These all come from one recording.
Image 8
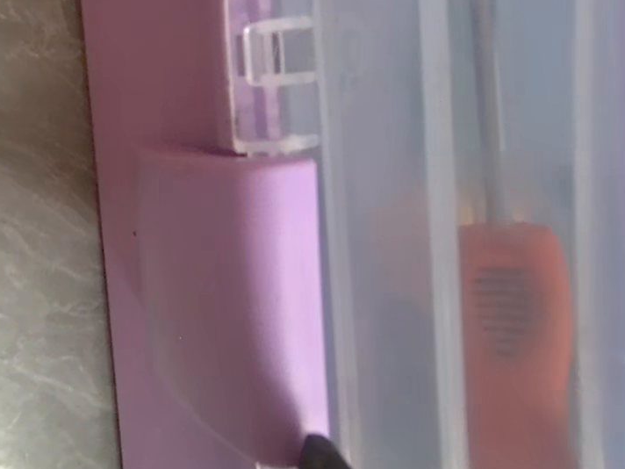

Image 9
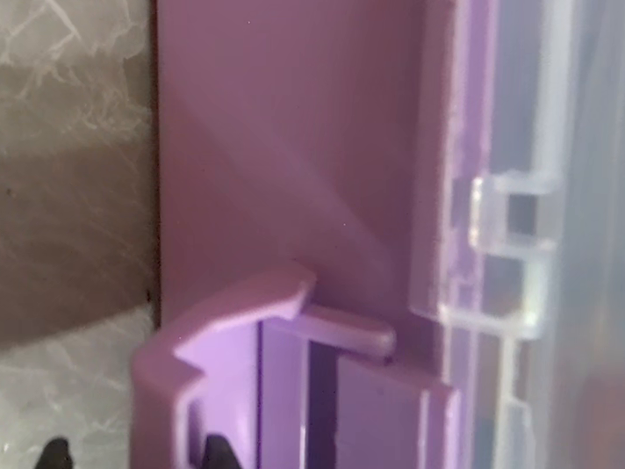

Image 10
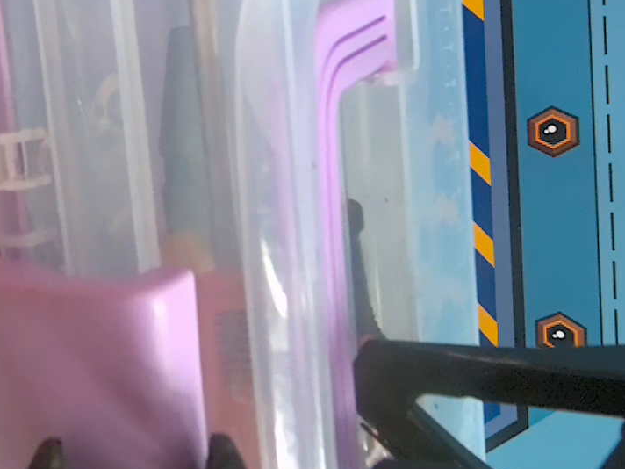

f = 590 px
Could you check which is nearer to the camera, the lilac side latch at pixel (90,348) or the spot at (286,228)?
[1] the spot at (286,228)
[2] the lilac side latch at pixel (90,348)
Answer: 2
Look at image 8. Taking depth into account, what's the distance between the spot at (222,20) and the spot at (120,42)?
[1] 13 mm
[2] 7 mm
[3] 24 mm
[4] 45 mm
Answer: 4
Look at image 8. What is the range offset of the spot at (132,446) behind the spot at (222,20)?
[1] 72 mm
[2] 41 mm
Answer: 1
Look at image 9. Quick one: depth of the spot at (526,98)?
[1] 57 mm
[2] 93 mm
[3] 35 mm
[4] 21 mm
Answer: 2
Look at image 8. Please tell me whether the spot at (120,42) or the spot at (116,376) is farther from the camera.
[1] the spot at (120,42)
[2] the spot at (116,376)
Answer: 2
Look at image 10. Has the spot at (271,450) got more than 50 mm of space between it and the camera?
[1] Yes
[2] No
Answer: 1
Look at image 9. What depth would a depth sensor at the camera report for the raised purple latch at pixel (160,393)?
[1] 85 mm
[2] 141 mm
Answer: 1
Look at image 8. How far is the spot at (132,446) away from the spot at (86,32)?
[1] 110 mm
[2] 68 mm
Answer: 1
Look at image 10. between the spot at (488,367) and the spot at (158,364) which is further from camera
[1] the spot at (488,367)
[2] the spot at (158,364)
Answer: 1
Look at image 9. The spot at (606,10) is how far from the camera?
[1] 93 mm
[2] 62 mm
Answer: 1
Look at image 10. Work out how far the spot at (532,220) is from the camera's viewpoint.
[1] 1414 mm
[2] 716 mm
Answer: 2
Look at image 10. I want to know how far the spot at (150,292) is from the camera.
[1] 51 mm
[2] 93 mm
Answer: 2
